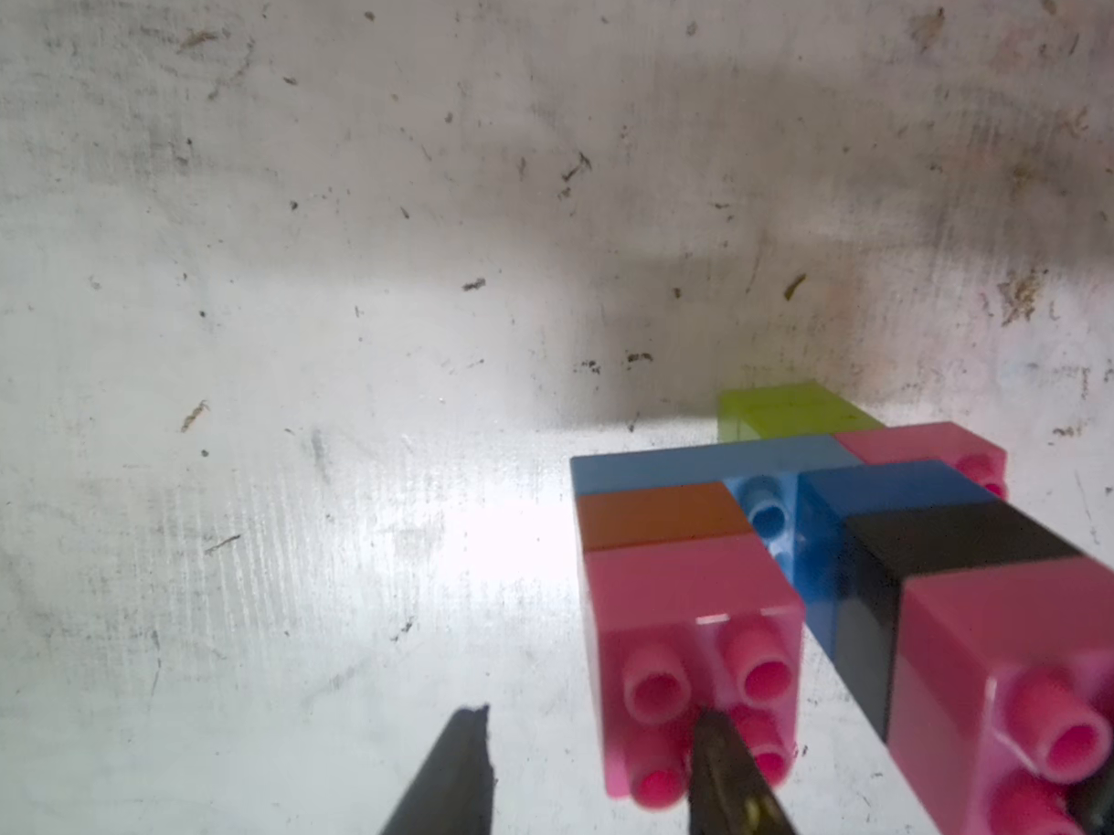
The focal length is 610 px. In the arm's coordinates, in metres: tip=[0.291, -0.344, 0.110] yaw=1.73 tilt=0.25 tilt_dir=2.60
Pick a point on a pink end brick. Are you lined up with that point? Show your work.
Pink end brick: at (692, 609)
Going straight down, the gripper lands at: (589, 742)
Gap right in the image: about 0.015 m
Gap up in the image: about 0.021 m
Image right, in the arm's axes = (cos(yaw), sin(yaw)) = (cos(1.73), sin(1.73)) = (-0.159, 0.987)
Image up, in the arm's axes = (-sin(yaw), cos(yaw)) = (-0.987, -0.159)
Move = gap right * image right + gap up * image up = 0.015 * (-0.159, 0.987) + 0.021 * (-0.987, -0.159) = (-0.023, 0.011) m
Goal = tip + move = (0.291, -0.344) + (-0.023, 0.011) = (0.268, -0.333) m
Distance to move = sqrt((-0.023)^2 + 0.011^2) = 0.025 m
Lined up (within 0.02 m)? 0.025 >= 0.02, so no
